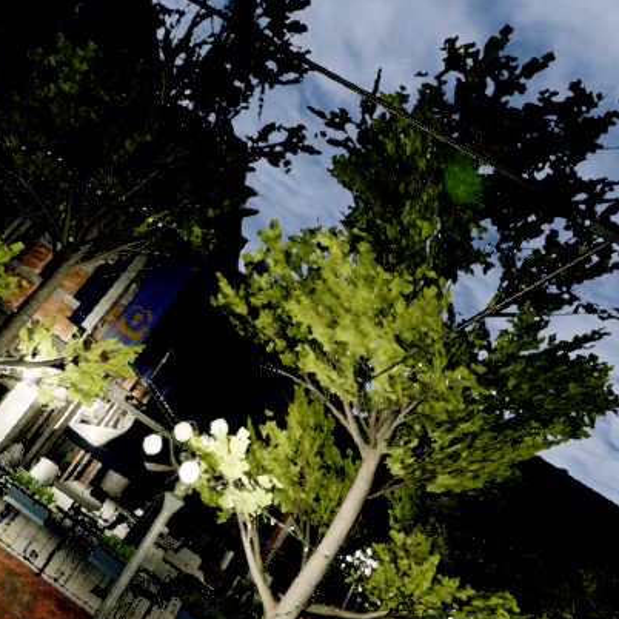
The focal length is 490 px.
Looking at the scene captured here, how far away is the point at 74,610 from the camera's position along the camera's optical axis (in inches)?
344

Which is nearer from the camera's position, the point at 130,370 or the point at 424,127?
the point at 424,127

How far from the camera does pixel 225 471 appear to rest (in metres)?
6.17

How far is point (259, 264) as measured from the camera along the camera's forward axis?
6.80 meters

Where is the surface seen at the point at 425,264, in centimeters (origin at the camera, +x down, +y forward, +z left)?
(-61, 640, -148)

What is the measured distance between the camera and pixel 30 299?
7.46 metres

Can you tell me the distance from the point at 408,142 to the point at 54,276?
18.9 ft

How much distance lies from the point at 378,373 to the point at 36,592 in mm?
7030

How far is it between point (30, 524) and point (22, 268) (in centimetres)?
565

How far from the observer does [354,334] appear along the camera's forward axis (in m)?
6.22

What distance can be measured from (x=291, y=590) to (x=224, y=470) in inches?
69.1

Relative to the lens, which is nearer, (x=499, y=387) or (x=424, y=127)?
(x=424, y=127)

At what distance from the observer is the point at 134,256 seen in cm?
1057

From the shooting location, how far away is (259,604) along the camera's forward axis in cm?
1187

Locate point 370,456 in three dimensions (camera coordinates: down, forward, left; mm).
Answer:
(1896, 6766, -783)

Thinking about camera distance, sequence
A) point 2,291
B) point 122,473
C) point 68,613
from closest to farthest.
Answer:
point 2,291
point 68,613
point 122,473

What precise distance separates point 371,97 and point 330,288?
3.98 meters

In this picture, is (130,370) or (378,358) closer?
(378,358)

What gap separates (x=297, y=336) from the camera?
7201 mm

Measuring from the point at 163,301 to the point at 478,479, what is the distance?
7189 millimetres

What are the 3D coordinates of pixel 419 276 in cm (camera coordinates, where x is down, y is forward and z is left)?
(-46, 641, -140)

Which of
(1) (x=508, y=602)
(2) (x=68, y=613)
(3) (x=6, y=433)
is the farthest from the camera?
(3) (x=6, y=433)

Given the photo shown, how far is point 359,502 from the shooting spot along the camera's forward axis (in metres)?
6.69
